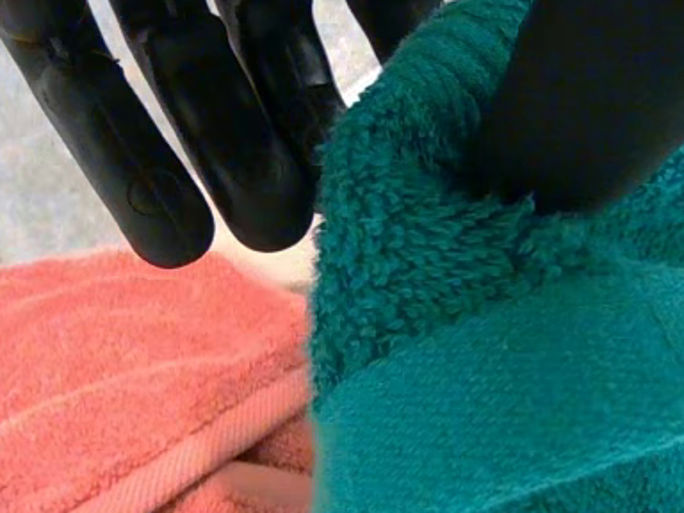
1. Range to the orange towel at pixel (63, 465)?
~19.0 cm
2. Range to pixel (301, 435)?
~21.6 cm
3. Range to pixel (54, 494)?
~18.0 cm
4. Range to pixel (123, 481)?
~18.4 cm
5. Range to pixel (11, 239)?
~55.5 cm
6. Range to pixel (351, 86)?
~60.2 cm
